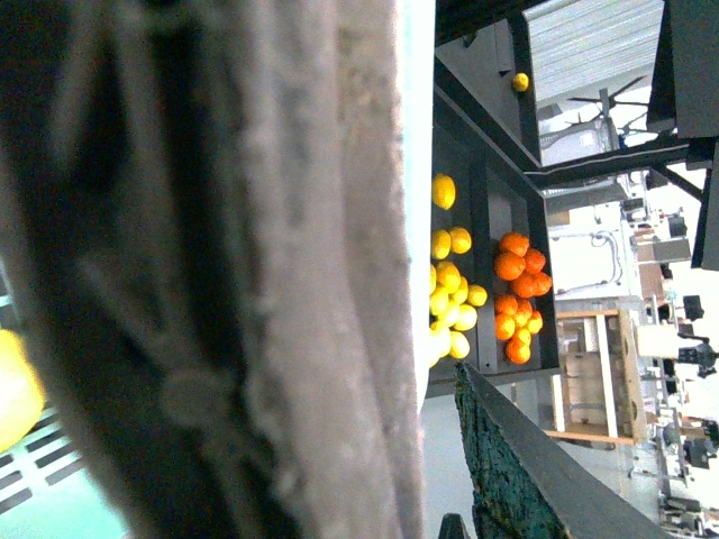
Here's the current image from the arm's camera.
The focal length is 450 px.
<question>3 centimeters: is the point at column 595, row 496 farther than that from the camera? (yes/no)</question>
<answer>Yes.</answer>
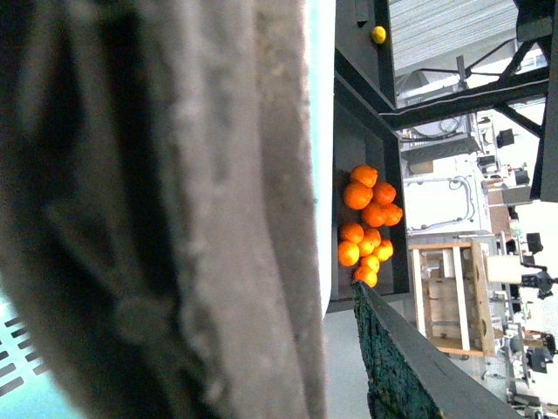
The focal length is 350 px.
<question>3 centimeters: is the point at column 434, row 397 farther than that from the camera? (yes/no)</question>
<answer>Yes.</answer>
